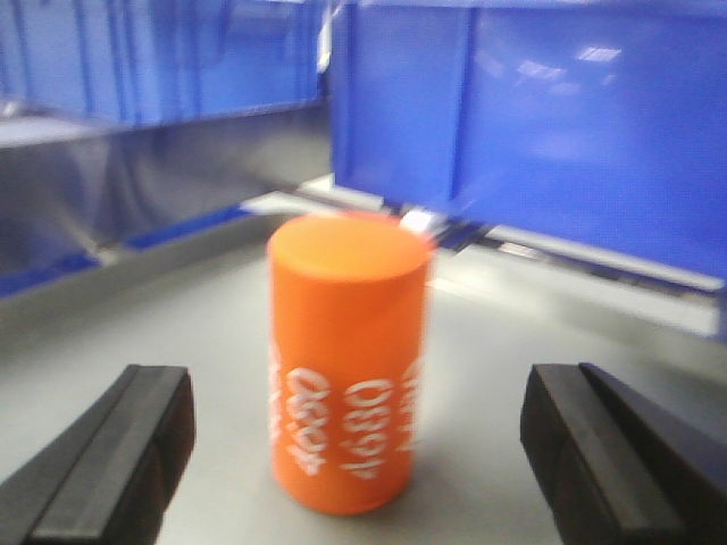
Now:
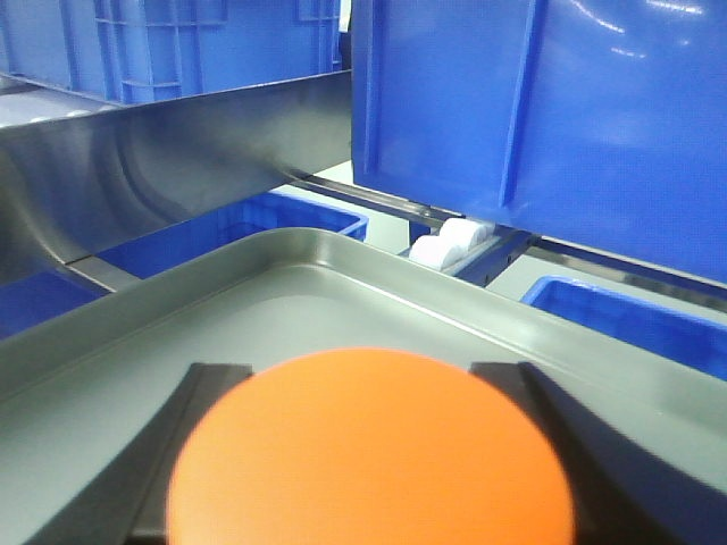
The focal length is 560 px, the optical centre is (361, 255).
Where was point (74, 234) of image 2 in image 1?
[100, 225]
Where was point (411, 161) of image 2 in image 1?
[378, 169]
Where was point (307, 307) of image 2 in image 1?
hidden
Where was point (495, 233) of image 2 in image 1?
[447, 221]
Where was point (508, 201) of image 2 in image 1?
[454, 196]
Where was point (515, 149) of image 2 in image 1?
[457, 156]
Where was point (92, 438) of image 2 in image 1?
[146, 333]
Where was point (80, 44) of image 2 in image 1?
[94, 76]
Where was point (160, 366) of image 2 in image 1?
[188, 297]
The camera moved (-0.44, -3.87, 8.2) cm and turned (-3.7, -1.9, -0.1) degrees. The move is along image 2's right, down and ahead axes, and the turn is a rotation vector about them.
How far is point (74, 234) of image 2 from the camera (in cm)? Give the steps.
Match in image 1: (100, 225)
Lens distortion: small
Corrected for the turn = (100, 225) rotated by (3.7, 1.9, 0.1) degrees = (121, 189)
Parallax in x = 121 - 74 = 47 px
Pixels from centre = 121 - 361 = -240 px
Depth = (focal length * move right - pixels from centre * move ahead) / parallax = (560 * (-0.44) - (-240) * 8.2) / 47 = (-246.4 - (-1968)) / 47 = 1721.6 / 47 = 36.6 cm
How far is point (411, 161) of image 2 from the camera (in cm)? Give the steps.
Match in image 1: (378, 169)
Lens distortion: small
Corrected for the turn = (378, 169) rotated by (3.7, 1.9, 0.1) degrees = (397, 131)
Parallax in y = 131 - 161 = -30 px
Pixels from centre = 131 - 255 = -124 px
Depth = (focal length * move down - pixels from centre * move ahead) / parallax = (560 * (-3.87) - (-124) * 8.2) / (-30) = (-2167.2 - (-1016.8)) / (-30) = -1150.4 / (-30) = 38.3 cm
